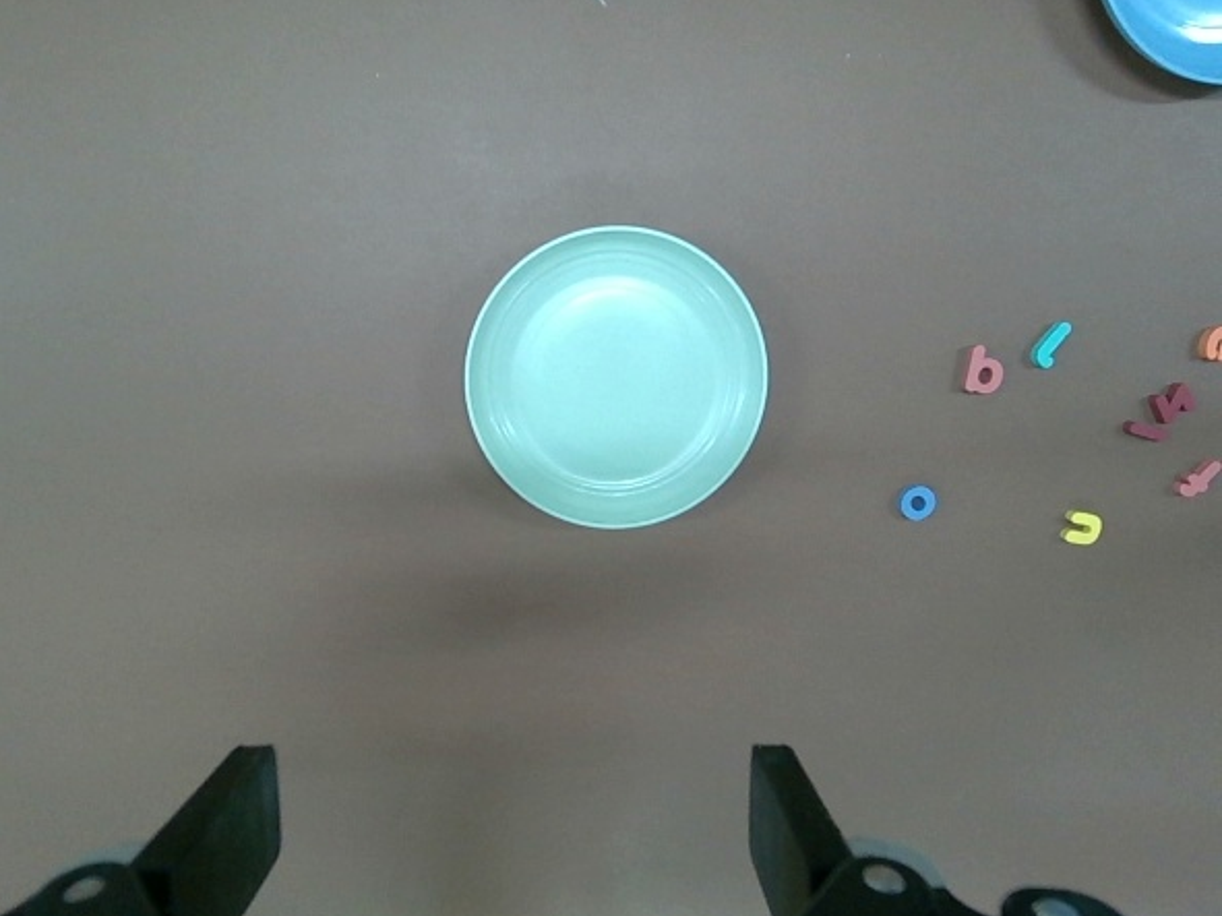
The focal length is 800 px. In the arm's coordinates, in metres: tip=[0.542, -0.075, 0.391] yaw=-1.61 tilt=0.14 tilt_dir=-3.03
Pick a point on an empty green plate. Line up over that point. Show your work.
Empty green plate: pixel (615, 375)
Where the gripper would land: (538, 422)
Error right in the picture ≈ 0.053 m
Error up in the picture ≈ 0.030 m
Picture right, in the arm's axes = (cos(yaw), sin(yaw)) = (cos(-1.61), sin(-1.61)) = (-0.039, -0.999)
Picture up, in the arm's axes = (-sin(yaw), cos(yaw)) = (0.999, -0.039)
Move = error right · picture right + error up · picture up = 0.053 · (-0.039, -0.999) + 0.030 · (0.999, -0.039) = (0.028, -0.054) m
Goal = tip + move = (0.542, -0.075) + (0.028, -0.054) = (0.570, -0.129) m
Length of the move = √(0.028² + (-0.054)²) = 0.061 m
Lined up already (within 0.02 m)? 0.061 ≥ 0.02, so no
